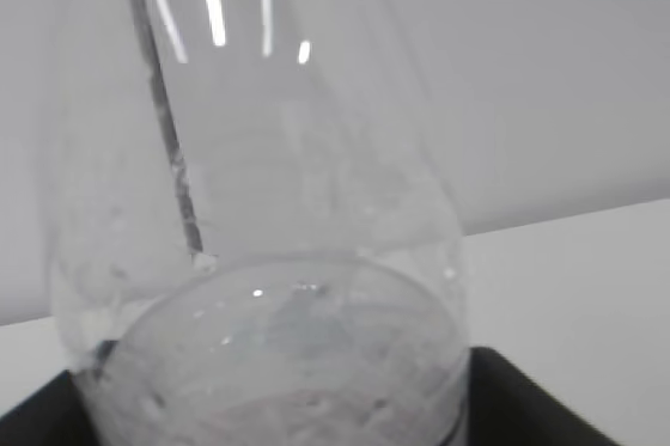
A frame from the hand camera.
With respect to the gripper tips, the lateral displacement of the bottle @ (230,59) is 3.5 cm left.
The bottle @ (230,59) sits 32.1 cm from the camera.
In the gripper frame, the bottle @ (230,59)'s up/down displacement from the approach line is 4.1 cm up.
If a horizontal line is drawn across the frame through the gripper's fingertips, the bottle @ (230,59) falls above it.
